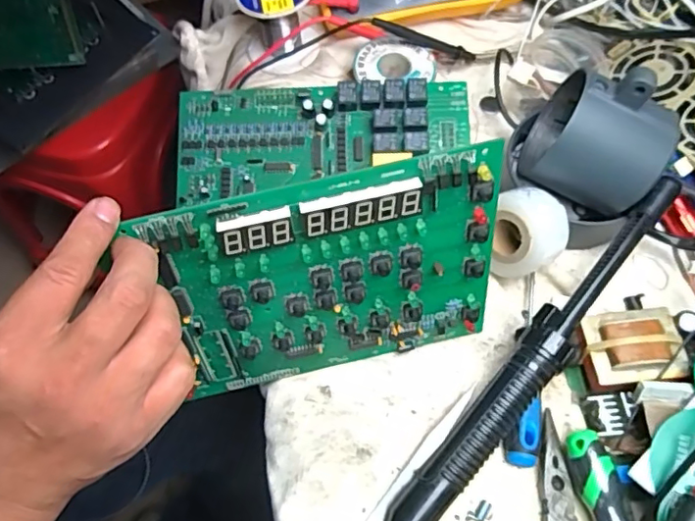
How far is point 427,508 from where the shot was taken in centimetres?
33.5

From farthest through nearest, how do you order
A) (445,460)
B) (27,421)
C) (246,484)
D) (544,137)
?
(246,484), (544,137), (445,460), (27,421)

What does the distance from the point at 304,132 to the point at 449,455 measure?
0.257 metres

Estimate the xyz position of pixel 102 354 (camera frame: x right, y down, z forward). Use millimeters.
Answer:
(-102, 39, 230)

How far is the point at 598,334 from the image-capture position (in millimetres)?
382

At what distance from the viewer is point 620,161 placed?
0.386 metres

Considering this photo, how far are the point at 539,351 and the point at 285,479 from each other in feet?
0.609

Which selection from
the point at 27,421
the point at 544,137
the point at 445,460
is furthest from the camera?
the point at 544,137

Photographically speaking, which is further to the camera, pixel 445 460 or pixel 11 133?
pixel 11 133

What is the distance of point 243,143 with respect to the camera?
0.441m

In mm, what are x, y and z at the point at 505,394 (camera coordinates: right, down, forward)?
(97, 83, 353)

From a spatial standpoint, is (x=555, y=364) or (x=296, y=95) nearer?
(x=555, y=364)

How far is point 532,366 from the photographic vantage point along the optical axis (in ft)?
1.177

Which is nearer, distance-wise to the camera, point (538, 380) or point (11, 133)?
point (538, 380)

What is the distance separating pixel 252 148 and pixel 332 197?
172mm

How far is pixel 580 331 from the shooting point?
0.387m

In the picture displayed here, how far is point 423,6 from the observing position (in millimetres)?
498

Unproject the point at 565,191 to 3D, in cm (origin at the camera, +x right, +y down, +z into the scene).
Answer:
(15.5, -4.9, 41.4)

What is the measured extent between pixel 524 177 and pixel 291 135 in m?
0.178

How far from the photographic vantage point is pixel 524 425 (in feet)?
1.199

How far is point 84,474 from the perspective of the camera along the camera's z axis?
0.248 m

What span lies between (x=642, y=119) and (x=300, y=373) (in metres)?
0.280

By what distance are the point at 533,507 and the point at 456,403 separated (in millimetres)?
77
